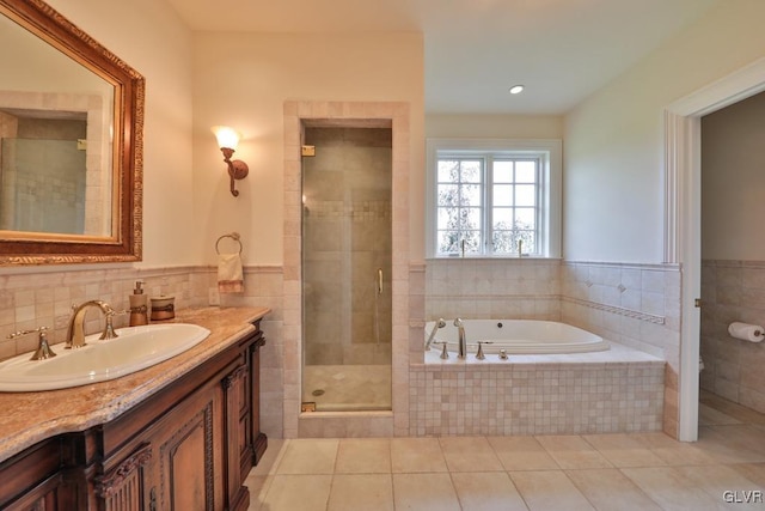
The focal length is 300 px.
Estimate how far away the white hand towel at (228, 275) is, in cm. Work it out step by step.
Opposite edges: (230, 253), (230, 293)
Real size: about 25.4 cm
Apparent size = 293 - 253 = 40 px
Distance from the camera = focal length * real size / apparent size = 300 * 25.4 / 40 = 190.5 cm
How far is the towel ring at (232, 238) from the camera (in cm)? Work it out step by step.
Opposite edges: (214, 244), (242, 244)
Real size: about 18.9 cm
Apparent size = 242 - 214 = 28 px
Distance from the camera = focal length * real size / apparent size = 300 * 18.9 / 28 = 202.5 cm
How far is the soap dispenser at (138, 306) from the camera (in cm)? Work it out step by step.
Opposite edges: (138, 280), (138, 325)
Real size: about 21.6 cm
Apparent size = 325 - 280 = 45 px
Distance from the camera = focal length * real size / apparent size = 300 * 21.6 / 45 = 144.0 cm
